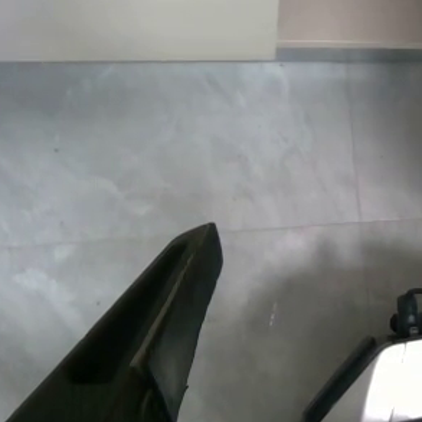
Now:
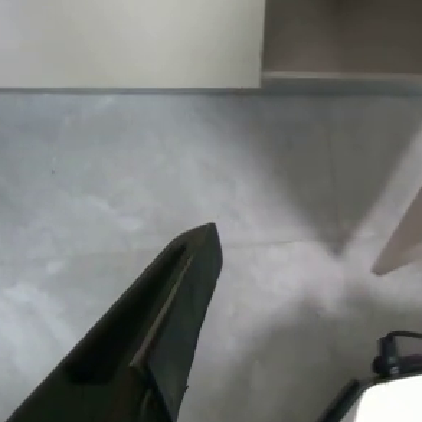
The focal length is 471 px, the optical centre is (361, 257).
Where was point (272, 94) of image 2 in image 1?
[290, 60]
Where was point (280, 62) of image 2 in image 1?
[299, 29]
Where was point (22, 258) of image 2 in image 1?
[29, 244]
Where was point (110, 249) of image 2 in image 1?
[119, 234]
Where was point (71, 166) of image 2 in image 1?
[75, 144]
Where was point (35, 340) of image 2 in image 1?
[47, 329]
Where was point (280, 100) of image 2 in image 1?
[298, 67]
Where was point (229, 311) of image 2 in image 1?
[245, 300]
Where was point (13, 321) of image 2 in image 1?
[24, 310]
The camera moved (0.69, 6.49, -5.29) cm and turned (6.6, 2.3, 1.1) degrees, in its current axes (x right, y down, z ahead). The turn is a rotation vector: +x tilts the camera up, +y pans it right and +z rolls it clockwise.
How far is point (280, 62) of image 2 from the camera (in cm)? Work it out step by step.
Same point in image 1: (299, 29)
Lens distortion: small
Corrected for the turn = (299, 29) rotated by (-6.6, -2.3, -1.1) degrees = (279, 93)
Parallax in y = 93 − 62 = 31 px
Pixels from centre = 93 − 257 = -164 px
Depth = (focal length × move down − pixels from centre × move ahead) ÷ parallax = (471 × 6.49 − (-164) × (-5.29)) ÷ 31 = (3056.79 − 867.56) ÷ 31 = 2189.23 ÷ 31 = 70.6 cm
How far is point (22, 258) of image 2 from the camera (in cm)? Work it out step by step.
Same point in image 1: (29, 244)
Lens distortion: too large to triangulate
Depth ≈ 70.3 cm
